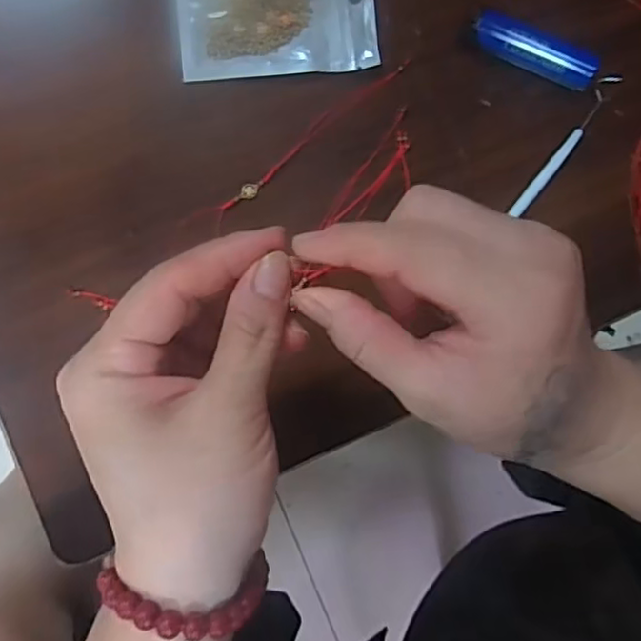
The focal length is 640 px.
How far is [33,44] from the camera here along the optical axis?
1.069ft

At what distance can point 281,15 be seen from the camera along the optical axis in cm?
33.0

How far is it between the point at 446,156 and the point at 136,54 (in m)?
0.183

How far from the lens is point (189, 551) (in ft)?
0.697

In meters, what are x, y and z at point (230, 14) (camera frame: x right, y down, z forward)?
(-0.049, -0.168, 0.327)

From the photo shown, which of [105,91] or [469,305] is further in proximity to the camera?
[105,91]

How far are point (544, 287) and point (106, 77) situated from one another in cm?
26.4

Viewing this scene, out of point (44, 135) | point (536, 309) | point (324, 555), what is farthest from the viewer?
point (324, 555)

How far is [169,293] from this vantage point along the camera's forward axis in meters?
0.219

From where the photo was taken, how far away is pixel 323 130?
0.337 metres

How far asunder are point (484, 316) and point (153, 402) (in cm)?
11.2

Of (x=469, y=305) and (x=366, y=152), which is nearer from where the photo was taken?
(x=469, y=305)

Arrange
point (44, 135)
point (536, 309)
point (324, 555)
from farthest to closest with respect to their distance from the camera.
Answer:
point (324, 555)
point (44, 135)
point (536, 309)

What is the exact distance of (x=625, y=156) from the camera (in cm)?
35.7

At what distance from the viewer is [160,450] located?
207 millimetres

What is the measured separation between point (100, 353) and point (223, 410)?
0.045m

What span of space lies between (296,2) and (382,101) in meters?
0.072

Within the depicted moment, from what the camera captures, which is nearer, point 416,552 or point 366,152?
point 366,152

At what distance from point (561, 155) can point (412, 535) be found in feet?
1.870

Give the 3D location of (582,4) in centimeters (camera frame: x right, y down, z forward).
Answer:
(15.0, -18.2, 34.4)

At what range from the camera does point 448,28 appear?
1.113ft

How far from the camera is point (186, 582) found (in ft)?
0.703

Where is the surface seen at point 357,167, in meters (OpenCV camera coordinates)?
(0.020, -0.085, 0.340)
